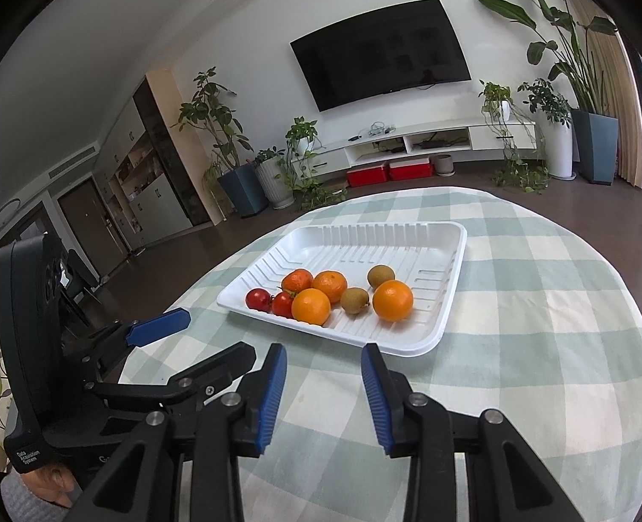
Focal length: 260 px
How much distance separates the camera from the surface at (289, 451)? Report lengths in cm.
The surface at (289, 451) sits about 15.5 cm away.

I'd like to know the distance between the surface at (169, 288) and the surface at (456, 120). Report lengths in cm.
281.2 cm or so.

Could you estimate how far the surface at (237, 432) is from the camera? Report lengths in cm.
It's roughly 6.3 cm from the lens.

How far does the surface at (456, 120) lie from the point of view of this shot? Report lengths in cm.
Approximately 167.8 cm.

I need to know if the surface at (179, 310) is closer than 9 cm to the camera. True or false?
False.

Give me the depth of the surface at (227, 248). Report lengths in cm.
The depth is 220.4 cm.

